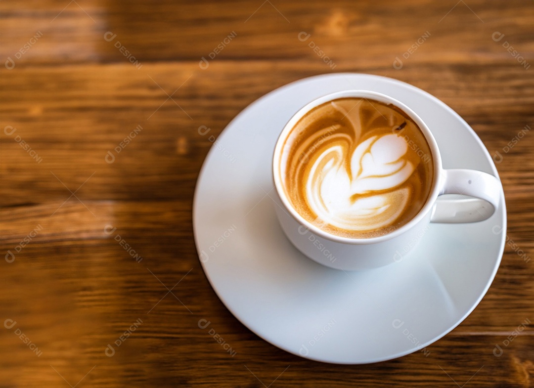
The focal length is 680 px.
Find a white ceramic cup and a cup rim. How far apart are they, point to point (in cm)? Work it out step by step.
White ceramic cup: pixel (400, 236), depth: about 31.1 cm
Cup rim: pixel (378, 99), depth: about 34.4 cm
Gap across the image: about 6.7 cm
Depth gap = 34.4 - 31.1 = 3.3 cm
Total distance = sqrt(gap across the image^2 + depth gap^2) = sqrt(6.7^2 + 3.3^2) = 7.5 cm
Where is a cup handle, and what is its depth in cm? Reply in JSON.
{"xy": [469, 188], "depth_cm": 31.2}
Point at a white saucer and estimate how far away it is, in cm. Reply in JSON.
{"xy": [319, 289], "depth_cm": 33.5}
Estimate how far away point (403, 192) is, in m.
0.335
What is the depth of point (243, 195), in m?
0.356
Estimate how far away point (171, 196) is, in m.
0.387
